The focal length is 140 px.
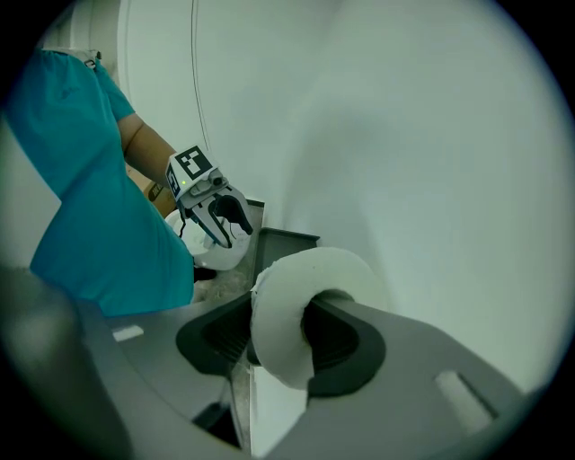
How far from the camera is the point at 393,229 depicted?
0.341ft

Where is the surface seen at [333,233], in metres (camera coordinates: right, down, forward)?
(0.071, 0.008, 0.199)

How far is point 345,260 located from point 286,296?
0.050 metres

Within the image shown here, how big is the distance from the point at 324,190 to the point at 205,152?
0.228 meters

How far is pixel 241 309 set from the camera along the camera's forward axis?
8.2cm

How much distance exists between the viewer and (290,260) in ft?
0.312

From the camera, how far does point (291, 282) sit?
3.50 inches

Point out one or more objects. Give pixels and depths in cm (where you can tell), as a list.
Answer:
- wall [431, 136]
- black holder [286, 242]: 20.6 cm
- toilet paper roll [301, 270]: 9.2 cm

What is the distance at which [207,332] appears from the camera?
0.052 meters

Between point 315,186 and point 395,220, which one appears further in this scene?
point 315,186

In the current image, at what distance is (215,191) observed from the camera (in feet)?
0.766

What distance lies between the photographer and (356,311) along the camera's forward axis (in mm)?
69

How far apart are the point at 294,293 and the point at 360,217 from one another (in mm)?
116

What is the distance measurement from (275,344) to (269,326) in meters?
0.015

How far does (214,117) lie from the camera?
766 mm

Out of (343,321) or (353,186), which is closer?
(343,321)

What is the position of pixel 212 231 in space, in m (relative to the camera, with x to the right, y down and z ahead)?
(-0.128, 0.006, 0.218)

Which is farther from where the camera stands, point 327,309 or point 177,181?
point 177,181
